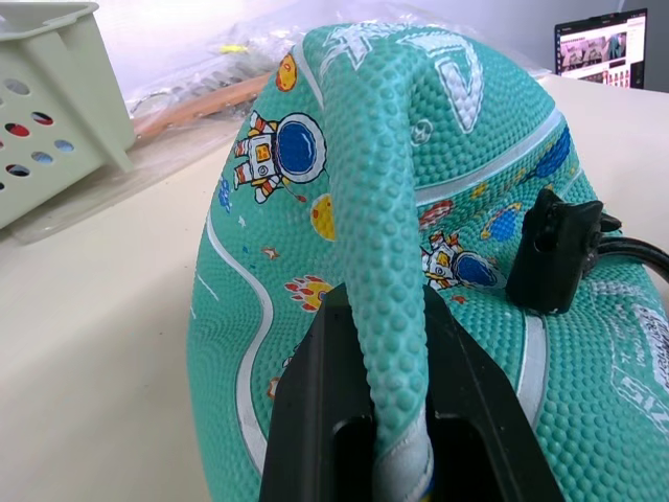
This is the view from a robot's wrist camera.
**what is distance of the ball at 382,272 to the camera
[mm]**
61 mm

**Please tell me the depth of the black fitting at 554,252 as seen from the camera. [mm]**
97 mm

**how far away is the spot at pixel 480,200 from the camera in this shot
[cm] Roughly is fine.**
11 cm

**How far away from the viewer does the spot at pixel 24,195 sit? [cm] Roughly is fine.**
28 cm

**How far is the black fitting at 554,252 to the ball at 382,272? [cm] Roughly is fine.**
6 cm

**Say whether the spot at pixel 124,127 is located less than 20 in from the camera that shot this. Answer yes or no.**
Yes

